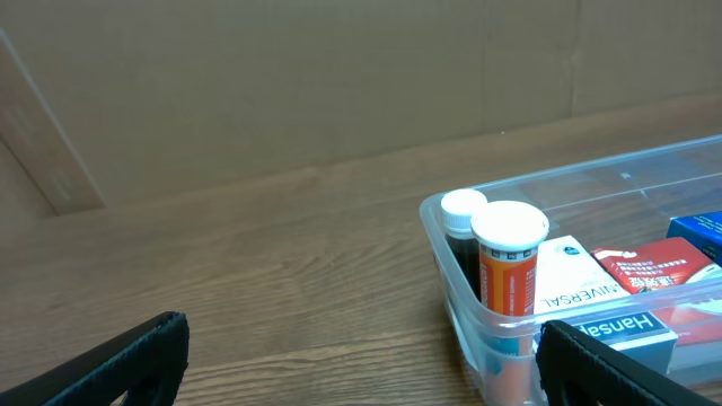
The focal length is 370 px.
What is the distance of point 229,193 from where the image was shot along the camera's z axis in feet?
1.948

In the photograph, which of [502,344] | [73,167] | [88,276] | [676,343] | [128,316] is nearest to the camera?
[502,344]

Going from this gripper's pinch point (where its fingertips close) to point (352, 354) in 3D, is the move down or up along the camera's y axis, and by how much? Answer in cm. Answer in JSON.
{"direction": "down", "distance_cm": 8.5}

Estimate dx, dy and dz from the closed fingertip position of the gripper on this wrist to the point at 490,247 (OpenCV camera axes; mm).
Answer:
(59, -14, 71)

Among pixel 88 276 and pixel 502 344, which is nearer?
pixel 502 344

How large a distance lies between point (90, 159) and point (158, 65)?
0.204 m

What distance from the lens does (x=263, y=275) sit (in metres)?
0.394

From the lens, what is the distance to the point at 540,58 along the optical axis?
0.569 metres

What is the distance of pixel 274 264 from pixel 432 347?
202 millimetres

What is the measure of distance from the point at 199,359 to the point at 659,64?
2.513 ft

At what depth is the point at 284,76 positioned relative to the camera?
555mm

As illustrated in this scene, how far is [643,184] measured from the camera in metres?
0.291

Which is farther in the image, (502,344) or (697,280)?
(697,280)

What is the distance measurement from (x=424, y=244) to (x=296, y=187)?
252mm

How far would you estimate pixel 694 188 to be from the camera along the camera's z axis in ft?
0.986

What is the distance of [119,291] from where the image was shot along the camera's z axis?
0.414 metres

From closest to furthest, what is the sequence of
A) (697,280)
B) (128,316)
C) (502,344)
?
(502,344), (697,280), (128,316)

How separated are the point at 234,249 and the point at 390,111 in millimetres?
323

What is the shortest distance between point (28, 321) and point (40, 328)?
0.027 meters

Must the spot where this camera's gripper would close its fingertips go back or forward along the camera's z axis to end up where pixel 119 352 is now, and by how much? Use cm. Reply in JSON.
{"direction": "back", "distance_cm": 2.5}

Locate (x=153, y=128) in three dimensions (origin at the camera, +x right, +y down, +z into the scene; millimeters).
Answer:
(-330, -121, 577)

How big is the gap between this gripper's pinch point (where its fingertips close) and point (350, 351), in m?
0.214

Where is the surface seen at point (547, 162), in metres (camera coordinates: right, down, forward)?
(0.251, -0.056, 0.494)

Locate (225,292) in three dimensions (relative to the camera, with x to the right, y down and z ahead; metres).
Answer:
(-0.143, 0.092, 0.381)

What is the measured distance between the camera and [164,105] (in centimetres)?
56.2

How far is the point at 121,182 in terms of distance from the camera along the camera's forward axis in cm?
61.7

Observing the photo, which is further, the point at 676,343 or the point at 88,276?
the point at 88,276
